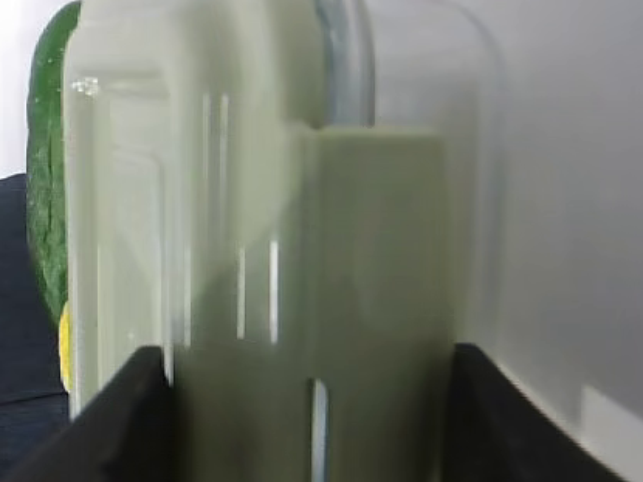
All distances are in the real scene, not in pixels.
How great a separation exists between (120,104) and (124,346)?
4.5cm

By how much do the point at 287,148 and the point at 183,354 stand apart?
0.035m

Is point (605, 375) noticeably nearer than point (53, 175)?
Yes

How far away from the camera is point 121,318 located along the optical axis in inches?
5.57

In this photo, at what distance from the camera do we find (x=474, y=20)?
0.468 ft

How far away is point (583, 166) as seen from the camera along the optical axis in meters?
0.122

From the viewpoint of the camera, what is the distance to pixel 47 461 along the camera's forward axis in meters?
0.084

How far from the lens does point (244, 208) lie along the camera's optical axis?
0.096 metres

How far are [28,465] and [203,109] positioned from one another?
0.047 metres

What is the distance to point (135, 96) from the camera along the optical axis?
0.123 m

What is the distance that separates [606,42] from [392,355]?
0.059m

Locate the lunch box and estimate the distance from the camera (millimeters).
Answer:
[278, 281], 93 millimeters

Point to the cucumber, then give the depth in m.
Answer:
(50, 157), 0.335 m

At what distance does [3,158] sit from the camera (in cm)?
76.7

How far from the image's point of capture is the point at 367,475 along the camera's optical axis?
4.03 inches

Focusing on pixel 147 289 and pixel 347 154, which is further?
pixel 147 289

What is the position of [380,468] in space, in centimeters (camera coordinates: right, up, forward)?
(0.8, -3.1, 10.3)

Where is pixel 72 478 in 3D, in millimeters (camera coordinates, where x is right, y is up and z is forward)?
(-26, -25, 80)

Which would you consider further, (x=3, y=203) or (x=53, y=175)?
(x=3, y=203)
